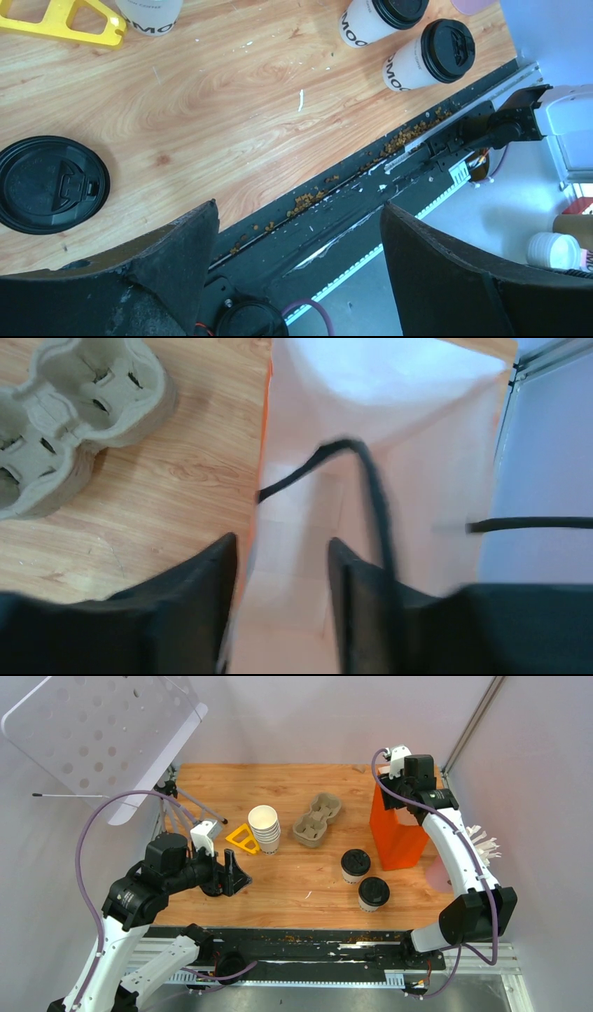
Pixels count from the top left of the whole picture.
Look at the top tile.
Projected onto the approach axis, the distance from the fingertips to the loose black lid seen at (50,184) comes to 90 mm.
To center on the loose black lid seen at (50,184), the arm must translate left.
